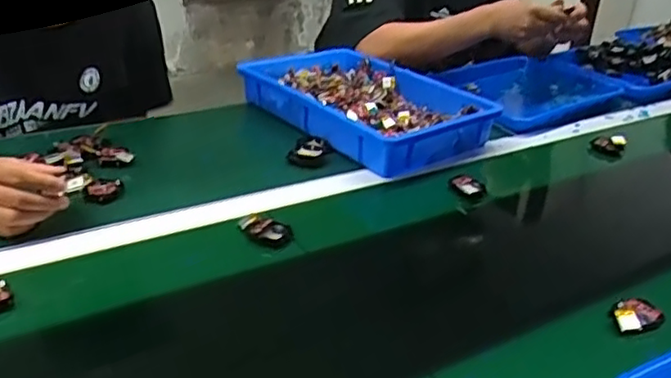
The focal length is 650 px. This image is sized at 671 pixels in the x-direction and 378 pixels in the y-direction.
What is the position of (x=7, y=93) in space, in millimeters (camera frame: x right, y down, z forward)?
(-466, -135, 929)

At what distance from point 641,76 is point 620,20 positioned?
119.6 cm

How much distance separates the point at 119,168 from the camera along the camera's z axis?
2.752 feet

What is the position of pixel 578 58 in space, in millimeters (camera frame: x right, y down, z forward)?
(511, -275, 1378)

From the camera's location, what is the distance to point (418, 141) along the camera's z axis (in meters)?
0.866

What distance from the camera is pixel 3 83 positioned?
0.920 m

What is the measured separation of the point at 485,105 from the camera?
0.970 meters

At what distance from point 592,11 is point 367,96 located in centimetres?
153.0

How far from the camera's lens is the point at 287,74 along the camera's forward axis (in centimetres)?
109.9

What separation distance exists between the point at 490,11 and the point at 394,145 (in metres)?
0.391

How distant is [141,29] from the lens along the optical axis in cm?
104.5

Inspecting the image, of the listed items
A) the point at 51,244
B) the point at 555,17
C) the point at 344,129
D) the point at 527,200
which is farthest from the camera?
the point at 527,200

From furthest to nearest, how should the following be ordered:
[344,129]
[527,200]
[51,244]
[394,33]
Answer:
[527,200] > [394,33] > [344,129] > [51,244]

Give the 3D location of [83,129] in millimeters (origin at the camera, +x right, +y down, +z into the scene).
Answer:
(-355, -83, 920)

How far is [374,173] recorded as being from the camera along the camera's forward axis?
876mm

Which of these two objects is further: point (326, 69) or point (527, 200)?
point (527, 200)

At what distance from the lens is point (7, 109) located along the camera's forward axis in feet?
3.030

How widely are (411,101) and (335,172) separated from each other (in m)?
0.250

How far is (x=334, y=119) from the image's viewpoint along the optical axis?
90.6cm

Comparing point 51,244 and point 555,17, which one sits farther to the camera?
point 555,17

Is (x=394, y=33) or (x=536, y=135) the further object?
(x=394, y=33)

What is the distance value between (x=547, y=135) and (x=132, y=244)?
66.3cm
